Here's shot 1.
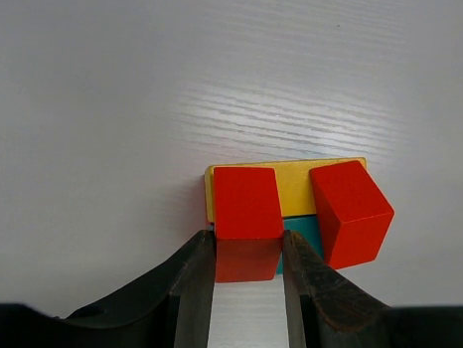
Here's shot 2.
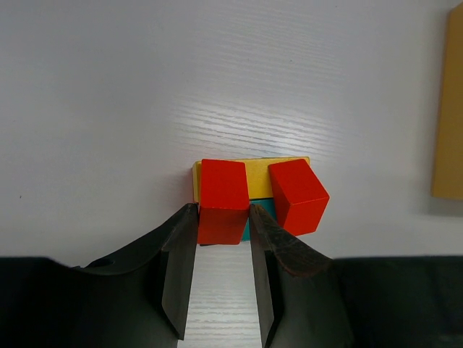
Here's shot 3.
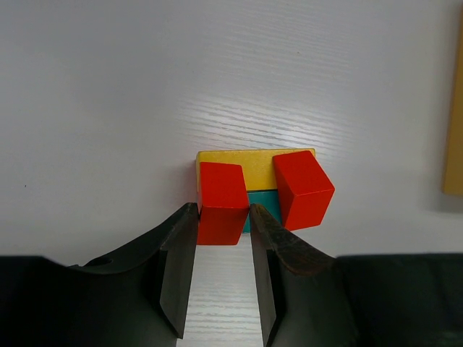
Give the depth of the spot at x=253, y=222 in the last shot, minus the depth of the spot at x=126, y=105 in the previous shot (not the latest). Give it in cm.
-8.0cm.
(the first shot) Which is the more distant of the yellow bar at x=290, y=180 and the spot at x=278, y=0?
The spot at x=278, y=0.
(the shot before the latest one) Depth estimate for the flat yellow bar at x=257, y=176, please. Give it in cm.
Roughly 17.8cm.
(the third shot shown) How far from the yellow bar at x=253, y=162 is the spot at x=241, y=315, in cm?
Roughly 12.4cm.
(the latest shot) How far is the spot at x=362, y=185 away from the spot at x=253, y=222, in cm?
Roughly 15.5cm.
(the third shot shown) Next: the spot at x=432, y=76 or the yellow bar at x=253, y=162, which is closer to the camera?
The yellow bar at x=253, y=162.
